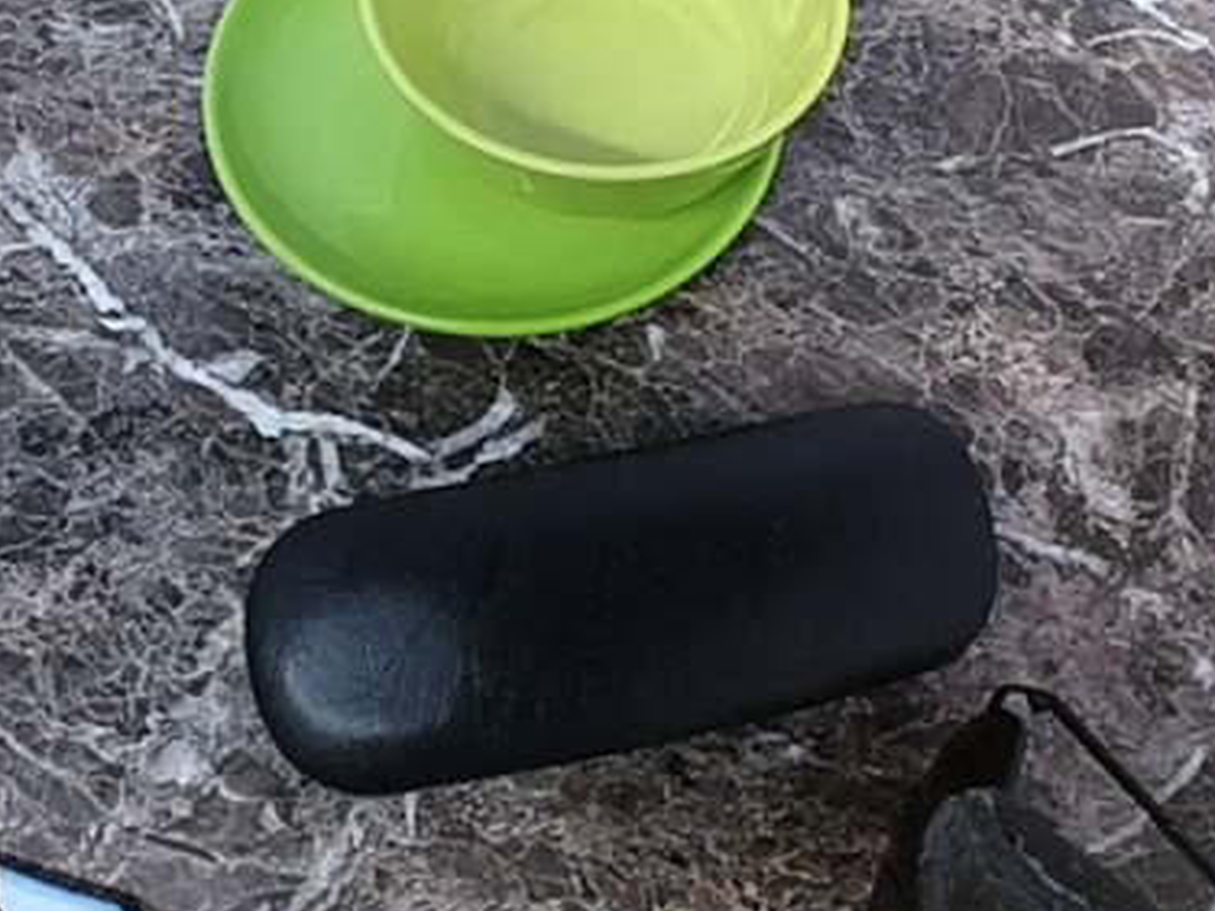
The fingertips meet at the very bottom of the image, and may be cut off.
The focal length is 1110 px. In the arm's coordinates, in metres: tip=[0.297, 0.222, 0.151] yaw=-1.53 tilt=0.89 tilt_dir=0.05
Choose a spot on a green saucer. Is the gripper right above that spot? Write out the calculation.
Green saucer: at (387, 212)
Spot straight below the gripper: (465, 833)
Offset right in the picture ≈ -0.018 m
Offset up in the picture ≈ 0.147 m
Picture right, in the arm's axes = (cos(yaw), sin(yaw)) = (cos(-1.53), sin(-1.53)) = (0.041, -0.999)
Picture up, in the arm's axes = (-sin(yaw), cos(yaw)) = (0.999, 0.041)
Move = offset right × picture right + offset up × picture up = -0.018 × (0.041, -0.999) + 0.147 × (0.999, 0.041) = (0.146, 0.024) m
Target = tip + move = (0.297, 0.222) + (0.146, 0.024) = (0.443, 0.246) m
Distance to move = √(0.146² + 0.024²) = 0.148 m
Lined up (within 0.02 m)? 0.148 ≥ 0.02, so no
